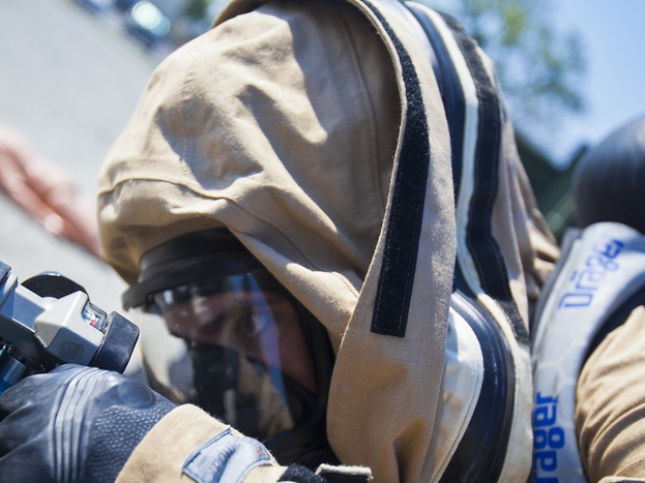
### Please check if the black velcro strap at (402, 206)'s width goes beyond 1.3cm.
yes

### The black velcro strap at (402, 206) to the dräger harness strap at (567, 342), how far?
22.1cm

